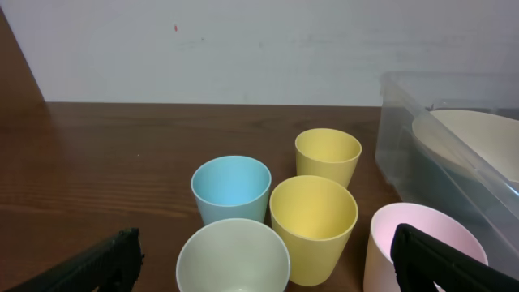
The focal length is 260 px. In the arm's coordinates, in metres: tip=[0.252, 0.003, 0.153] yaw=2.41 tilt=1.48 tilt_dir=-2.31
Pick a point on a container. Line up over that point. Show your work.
Container: pixel (462, 187)
Where the gripper would land: below the image
Error right in the image ≈ 0.169 m
Error up in the image ≈ 0.103 m
Image right, in the arm's axes = (cos(yaw), sin(yaw)) = (cos(2.41), sin(2.41)) = (-0.744, 0.668)
Image up, in the arm's axes = (-sin(yaw), cos(yaw)) = (-0.668, -0.744)
Move = error right × image right + error up × image up = 0.169 × (-0.744, 0.668) + 0.103 × (-0.668, -0.744) = (-0.195, 0.036) m
Goal = tip + move = (0.252, 0.003) + (-0.195, 0.036) = (0.057, 0.039) m
Distance to move = √((-0.195)² + 0.036²) = 0.198 m
Lined up already (within 0.02 m)? 0.198 ≥ 0.02, so no
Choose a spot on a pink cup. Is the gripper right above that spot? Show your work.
Pink cup: pixel (427, 219)
Where the gripper would land: below the image
Error right in the image ≈ 0.144 m
Error up in the image ≈ 0.094 m
Image right, in the arm's axes = (cos(yaw), sin(yaw)) = (cos(2.41), sin(2.41)) = (-0.744, 0.668)
Image up, in the arm's axes = (-sin(yaw), cos(yaw)) = (-0.668, -0.744)
Move = error right × image right + error up × image up = 0.144 × (-0.744, 0.668) + 0.094 × (-0.668, -0.744) = (-0.170, 0.026) m
Goal = tip + move = (0.252, 0.003) + (-0.170, 0.026) = (0.082, 0.029) m
Distance to move = √((-0.170)² + 0.026²) = 0.172 m
Lined up (within 0.02 m)? 0.172 ≥ 0.02, so no
